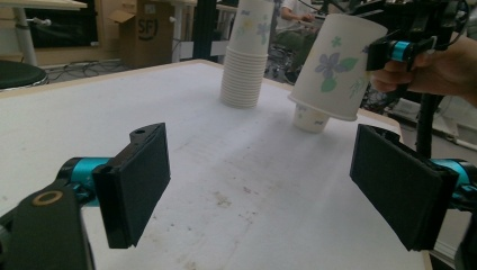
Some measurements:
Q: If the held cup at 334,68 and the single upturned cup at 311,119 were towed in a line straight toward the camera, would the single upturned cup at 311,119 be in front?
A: no
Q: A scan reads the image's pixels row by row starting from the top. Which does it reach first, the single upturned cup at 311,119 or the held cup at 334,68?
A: the held cup
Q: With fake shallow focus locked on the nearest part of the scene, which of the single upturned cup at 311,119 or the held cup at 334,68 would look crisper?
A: the held cup
